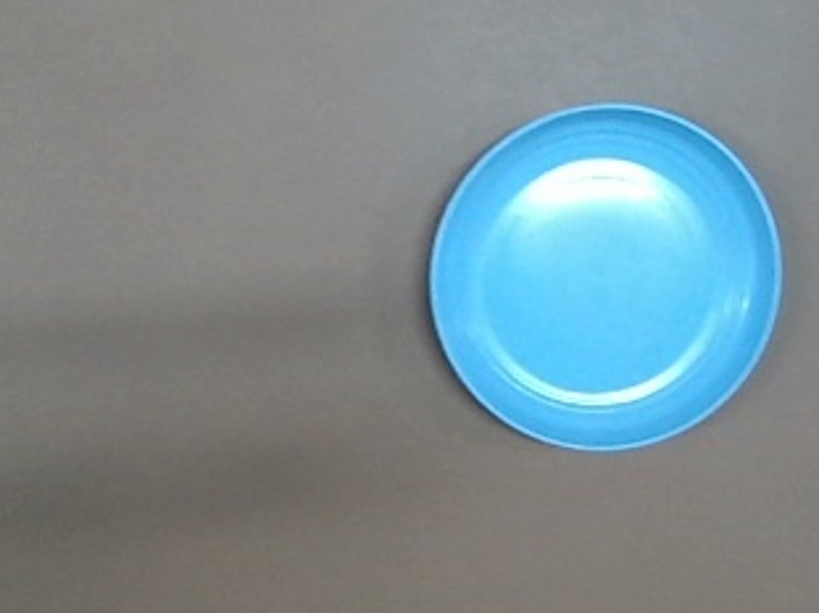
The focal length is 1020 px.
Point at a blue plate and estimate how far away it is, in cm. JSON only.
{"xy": [604, 251], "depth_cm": 58.5}
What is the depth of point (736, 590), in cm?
62.4
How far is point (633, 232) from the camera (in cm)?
58.3
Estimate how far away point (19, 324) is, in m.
0.602
